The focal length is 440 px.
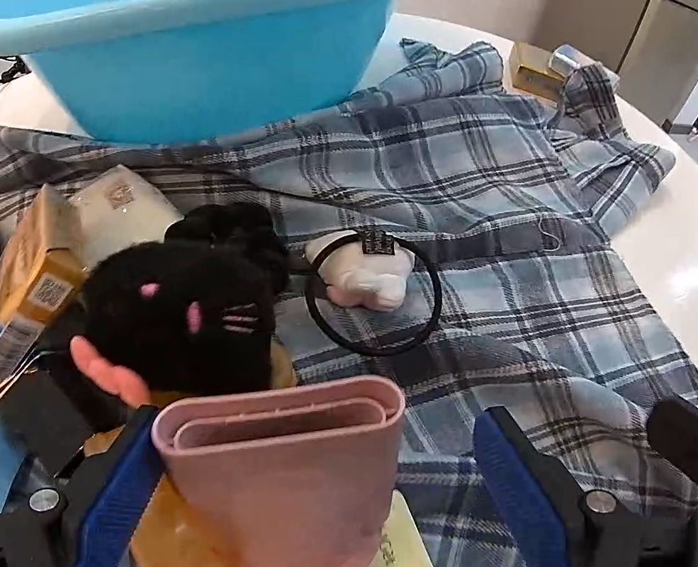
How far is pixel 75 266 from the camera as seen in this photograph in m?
0.120

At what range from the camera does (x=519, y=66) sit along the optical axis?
302 mm

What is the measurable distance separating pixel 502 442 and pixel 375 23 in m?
0.207

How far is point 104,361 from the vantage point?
121 mm

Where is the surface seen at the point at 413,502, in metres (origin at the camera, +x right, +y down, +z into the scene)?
(0.025, 0.081, 0.147)

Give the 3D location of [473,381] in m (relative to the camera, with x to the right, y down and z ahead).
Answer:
(0.052, 0.041, 0.174)

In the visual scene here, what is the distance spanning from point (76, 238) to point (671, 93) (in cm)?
200.5

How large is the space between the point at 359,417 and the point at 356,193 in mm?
129

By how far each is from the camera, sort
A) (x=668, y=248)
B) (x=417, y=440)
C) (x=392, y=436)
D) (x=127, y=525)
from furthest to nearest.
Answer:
(x=668, y=248) > (x=417, y=440) > (x=392, y=436) > (x=127, y=525)

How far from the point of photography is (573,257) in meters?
0.215

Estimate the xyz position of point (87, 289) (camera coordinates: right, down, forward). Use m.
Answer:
(-0.083, 0.002, 0.122)

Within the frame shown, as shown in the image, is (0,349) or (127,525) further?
(0,349)

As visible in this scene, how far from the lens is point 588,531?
0.063m

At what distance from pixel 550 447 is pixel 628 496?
0.048 metres

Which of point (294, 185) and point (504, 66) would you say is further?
point (504, 66)

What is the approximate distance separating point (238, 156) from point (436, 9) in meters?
1.584

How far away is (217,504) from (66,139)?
7.38 inches

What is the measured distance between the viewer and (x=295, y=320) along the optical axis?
0.177m

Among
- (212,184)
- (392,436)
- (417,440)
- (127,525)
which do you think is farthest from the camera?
(212,184)

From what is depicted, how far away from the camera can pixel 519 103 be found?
26.8cm

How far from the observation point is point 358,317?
6.94 inches

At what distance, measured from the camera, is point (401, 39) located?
33.6cm

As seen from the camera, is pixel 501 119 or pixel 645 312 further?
pixel 501 119
